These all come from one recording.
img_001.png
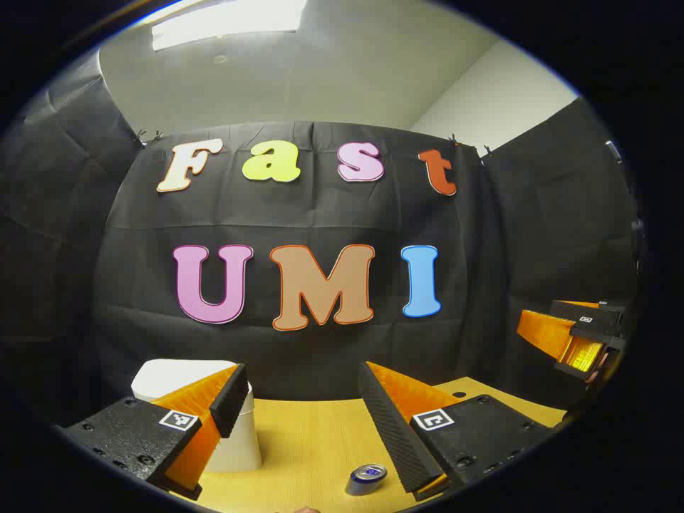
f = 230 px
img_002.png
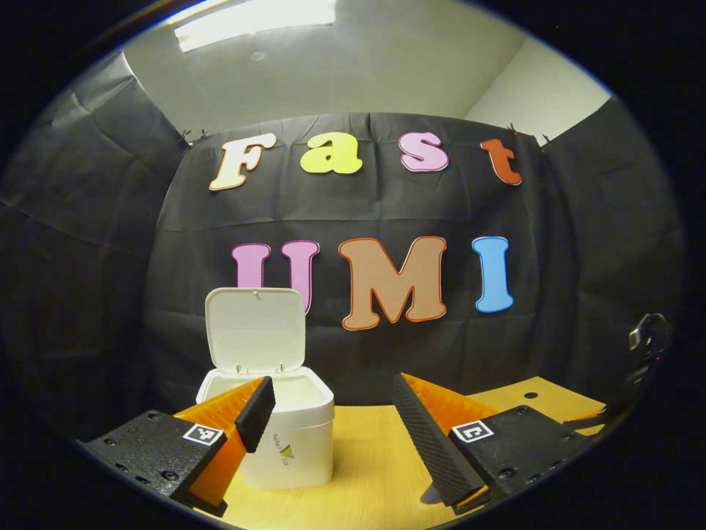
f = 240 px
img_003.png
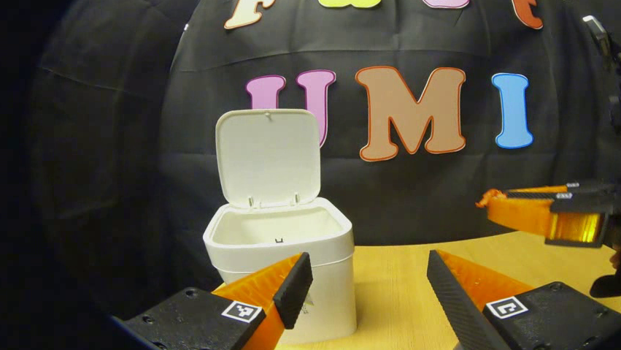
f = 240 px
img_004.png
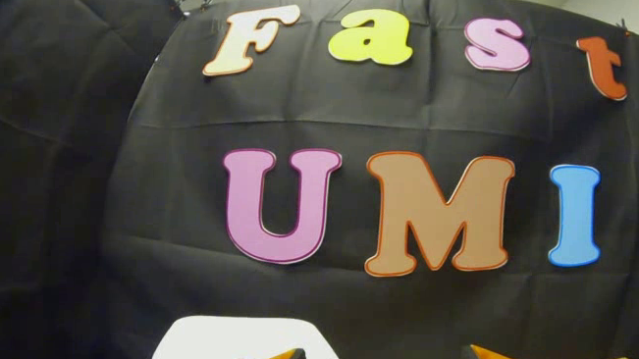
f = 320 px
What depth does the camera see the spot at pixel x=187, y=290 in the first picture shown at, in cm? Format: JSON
{"estimate_cm": 59.8}

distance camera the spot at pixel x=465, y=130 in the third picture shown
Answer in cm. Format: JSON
{"estimate_cm": 54.4}

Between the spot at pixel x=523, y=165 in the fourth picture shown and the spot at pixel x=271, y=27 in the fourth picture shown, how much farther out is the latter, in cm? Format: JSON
{"estimate_cm": 28.4}

